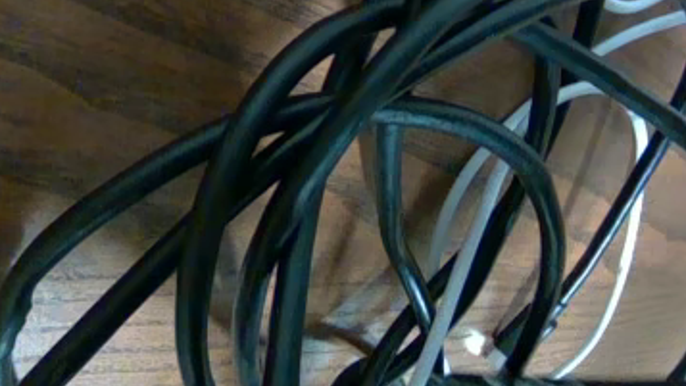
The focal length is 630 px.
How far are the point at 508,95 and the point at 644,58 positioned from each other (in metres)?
0.055

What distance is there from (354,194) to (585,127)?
0.081 metres

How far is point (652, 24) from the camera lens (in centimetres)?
17.4

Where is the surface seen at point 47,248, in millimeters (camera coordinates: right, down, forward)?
(-43, 8, 86)

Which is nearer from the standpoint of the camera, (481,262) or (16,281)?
(16,281)

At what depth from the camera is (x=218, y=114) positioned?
102 millimetres

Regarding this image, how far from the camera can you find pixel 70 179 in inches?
3.55

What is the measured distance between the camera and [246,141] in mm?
82

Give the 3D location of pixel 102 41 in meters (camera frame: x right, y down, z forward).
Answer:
(-0.033, -0.021, 0.085)

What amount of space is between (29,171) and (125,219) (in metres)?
0.018

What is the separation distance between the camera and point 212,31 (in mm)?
95

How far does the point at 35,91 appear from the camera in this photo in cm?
8.2

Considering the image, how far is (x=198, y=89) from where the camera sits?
0.098m

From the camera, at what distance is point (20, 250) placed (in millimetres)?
90

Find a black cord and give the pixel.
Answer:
(287, 340)

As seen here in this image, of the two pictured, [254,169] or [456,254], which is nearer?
[254,169]

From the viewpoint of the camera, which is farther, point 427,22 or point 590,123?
point 590,123

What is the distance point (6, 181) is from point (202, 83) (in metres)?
0.033
